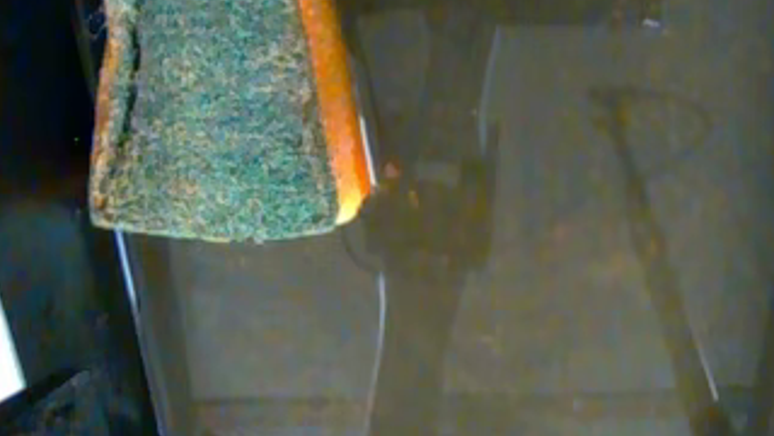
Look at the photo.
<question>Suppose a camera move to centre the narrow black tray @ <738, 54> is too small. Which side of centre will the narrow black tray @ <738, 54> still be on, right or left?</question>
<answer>right</answer>
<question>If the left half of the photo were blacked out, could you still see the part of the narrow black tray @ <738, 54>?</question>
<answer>yes</answer>
